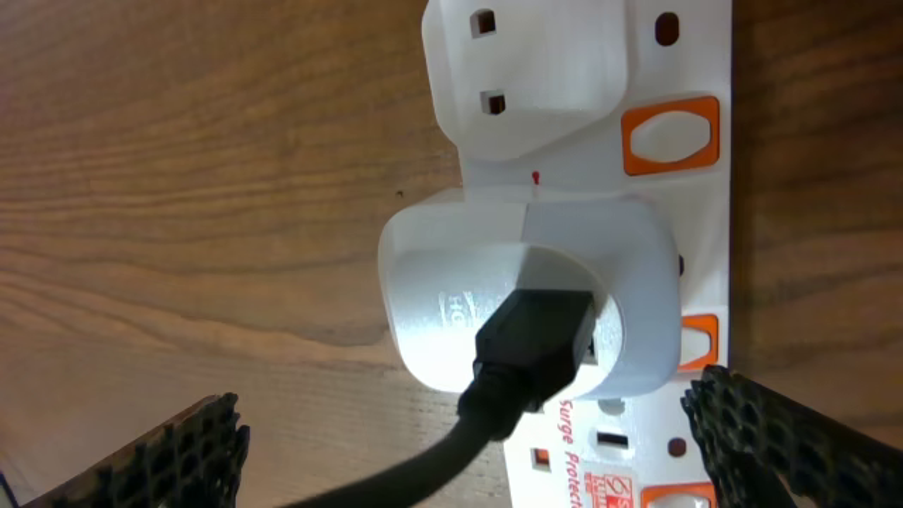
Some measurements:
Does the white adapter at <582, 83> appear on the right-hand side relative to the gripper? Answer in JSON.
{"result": true}
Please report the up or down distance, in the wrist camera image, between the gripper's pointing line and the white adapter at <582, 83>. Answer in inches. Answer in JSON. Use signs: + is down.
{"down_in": -2.5}
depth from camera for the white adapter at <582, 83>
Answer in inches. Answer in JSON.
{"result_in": 4.0}
